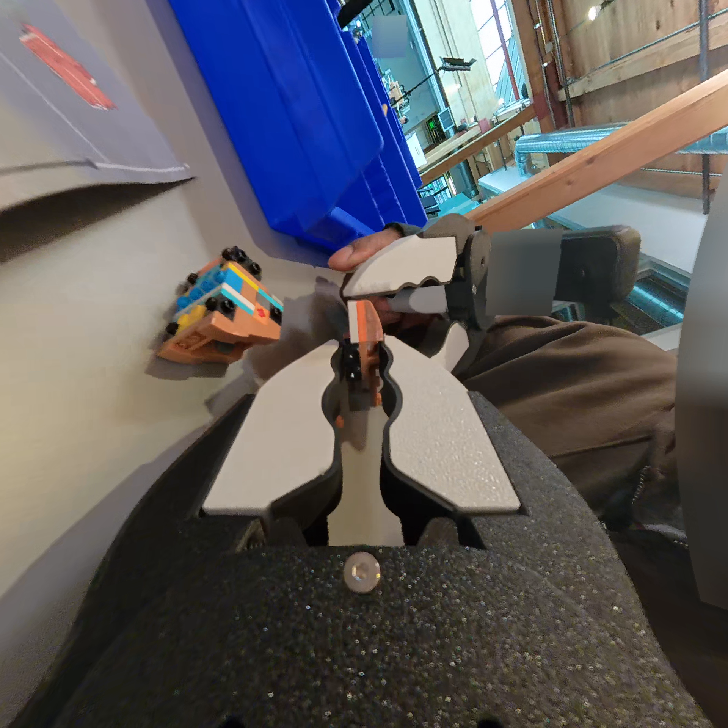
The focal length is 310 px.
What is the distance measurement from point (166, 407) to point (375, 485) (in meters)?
0.167

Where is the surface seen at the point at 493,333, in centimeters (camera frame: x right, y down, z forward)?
(18.9, -4.4, 44.4)

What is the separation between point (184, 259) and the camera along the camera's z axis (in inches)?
6.01

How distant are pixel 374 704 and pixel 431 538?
0.081 ft

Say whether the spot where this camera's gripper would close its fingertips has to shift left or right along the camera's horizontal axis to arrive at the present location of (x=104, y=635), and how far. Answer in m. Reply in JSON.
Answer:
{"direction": "left", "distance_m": 0.039}

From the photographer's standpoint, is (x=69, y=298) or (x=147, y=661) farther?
(x=69, y=298)

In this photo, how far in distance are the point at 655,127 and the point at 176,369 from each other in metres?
2.076

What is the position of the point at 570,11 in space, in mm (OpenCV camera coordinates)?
(2739, -4670, 4052)

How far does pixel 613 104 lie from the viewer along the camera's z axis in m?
3.750

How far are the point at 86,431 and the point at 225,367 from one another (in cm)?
6.2

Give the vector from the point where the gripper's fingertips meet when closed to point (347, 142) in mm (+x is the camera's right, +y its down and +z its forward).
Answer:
(-10, -133, 53)

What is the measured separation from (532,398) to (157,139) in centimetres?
38.9

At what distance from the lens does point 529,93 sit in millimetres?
4734

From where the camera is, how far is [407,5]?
15.540 ft

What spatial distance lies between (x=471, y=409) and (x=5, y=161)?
0.410ft

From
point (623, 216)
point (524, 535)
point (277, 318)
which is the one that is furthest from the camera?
point (623, 216)

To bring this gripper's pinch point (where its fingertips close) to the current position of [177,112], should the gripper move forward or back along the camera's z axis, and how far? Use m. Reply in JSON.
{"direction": "forward", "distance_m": 0.045}

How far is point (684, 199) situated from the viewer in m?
3.057

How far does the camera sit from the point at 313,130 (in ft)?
0.671

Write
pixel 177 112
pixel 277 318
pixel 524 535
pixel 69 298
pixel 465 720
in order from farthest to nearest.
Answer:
pixel 177 112, pixel 277 318, pixel 69 298, pixel 524 535, pixel 465 720

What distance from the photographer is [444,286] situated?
22.0 centimetres

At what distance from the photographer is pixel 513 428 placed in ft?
0.269

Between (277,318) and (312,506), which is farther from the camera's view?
(277,318)

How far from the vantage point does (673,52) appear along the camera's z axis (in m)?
2.634

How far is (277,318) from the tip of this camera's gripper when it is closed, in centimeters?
4.2

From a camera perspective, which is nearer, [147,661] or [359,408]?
[147,661]

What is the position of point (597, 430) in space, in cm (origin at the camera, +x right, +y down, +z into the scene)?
(22.2, 6.3, 29.1)
